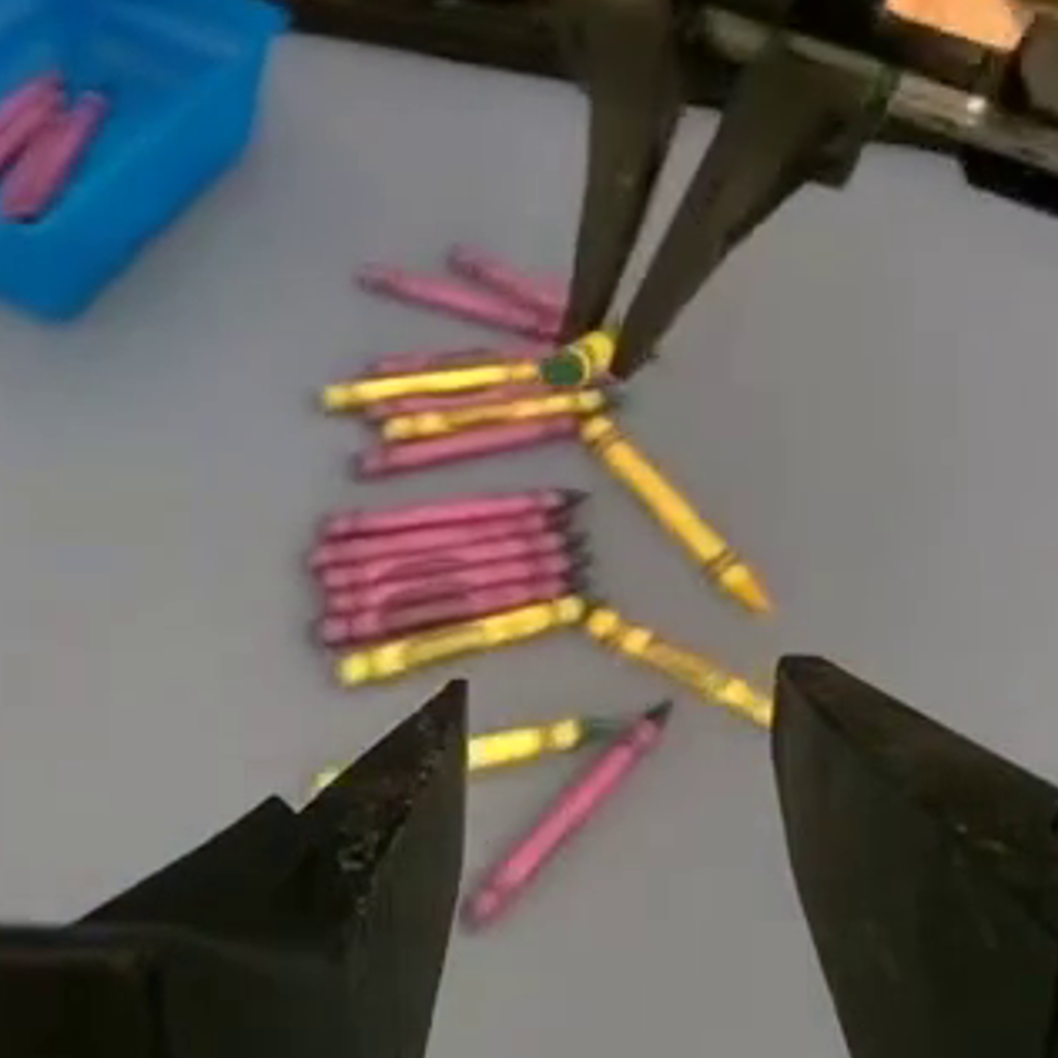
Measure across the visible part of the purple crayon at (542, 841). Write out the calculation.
Physical span ≈ 9.1 cm
Edge pixels: (467, 925), (669, 702)
Apparent span = sqrt((669 - 467)^2 + (925 - 702)^2) = 301 px
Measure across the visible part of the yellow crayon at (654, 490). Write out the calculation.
Physical span ≈ 9.0 cm
Edge pixels: (590, 422), (766, 610)
Apparent span = sqrt((766 - 590)^2 + (610 - 422)^2) = 258 px
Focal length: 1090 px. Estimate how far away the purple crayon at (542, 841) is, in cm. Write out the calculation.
Depth = focal length * physical span / apparent span = 1090 * 9.1 / 301 = 33.0 cm
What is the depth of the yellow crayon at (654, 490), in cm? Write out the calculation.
Depth = focal length * physical span / apparent span = 1090 * 9.0 / 258 = 38.0 cm
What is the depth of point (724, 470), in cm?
39.5
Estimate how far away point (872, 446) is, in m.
0.41
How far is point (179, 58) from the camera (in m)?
0.44
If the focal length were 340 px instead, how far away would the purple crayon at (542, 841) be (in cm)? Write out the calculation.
Depth = focal length * physical span / apparent span = 340 * 9.1 / 301 = 10.3 cm
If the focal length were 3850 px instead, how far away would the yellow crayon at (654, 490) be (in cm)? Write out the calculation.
Depth = focal length * physical span / apparent span = 3850 * 9.0 / 258 = 134.3 cm
